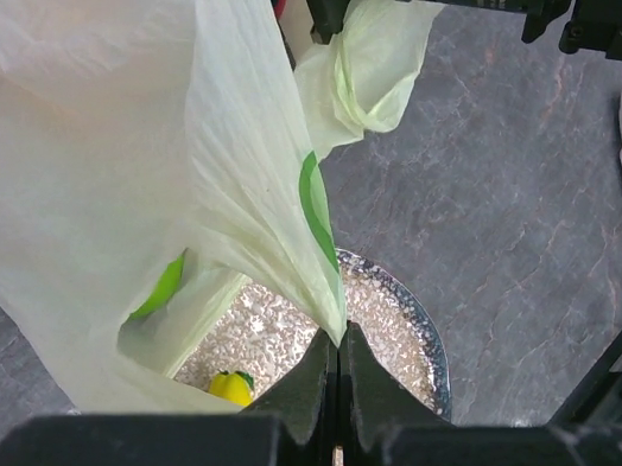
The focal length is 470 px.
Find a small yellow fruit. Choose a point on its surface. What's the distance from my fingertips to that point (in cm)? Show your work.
Where the fingertips would meet: at (339, 332), depth ≈ 14.9 cm
Small yellow fruit: at (234, 388), depth ≈ 30.9 cm
Forward = object depth - fingertip depth = 30.9 - 14.9 = 16.0 cm
Right of the fingertips ≈ -7.2 cm
Down from the fingertips ≈ 5.7 cm
Straight-line distance = √(forward² + right² + down²) = √(16.0² + (-7.2)² + 5.7²) = 18.4 cm
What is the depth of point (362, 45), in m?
0.268
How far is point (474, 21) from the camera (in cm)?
53.4
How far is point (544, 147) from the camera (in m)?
0.556
